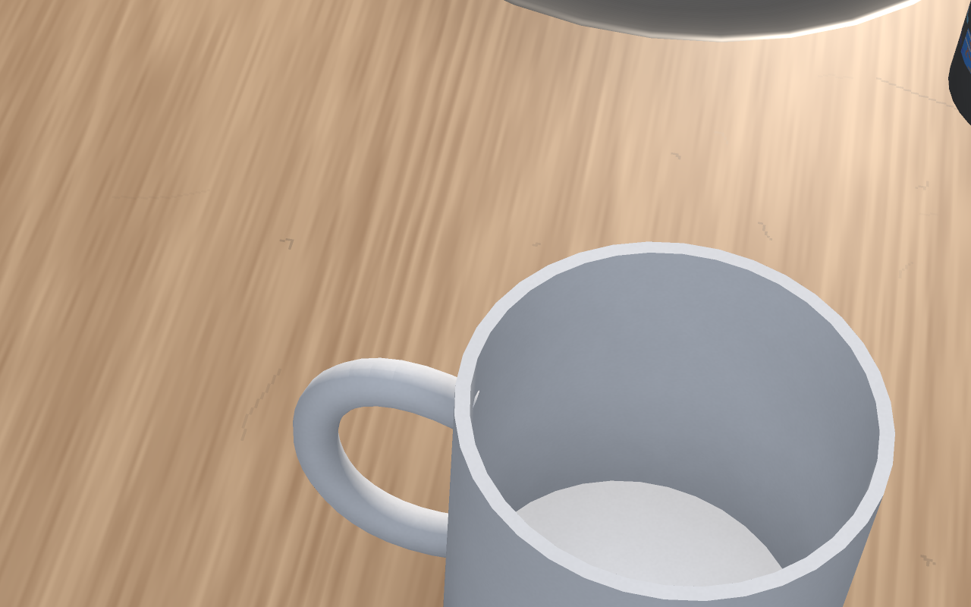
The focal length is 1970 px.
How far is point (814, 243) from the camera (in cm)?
53.0
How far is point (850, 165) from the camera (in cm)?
54.9
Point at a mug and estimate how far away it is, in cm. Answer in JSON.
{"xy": [633, 439], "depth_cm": 46.0}
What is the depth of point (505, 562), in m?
0.374
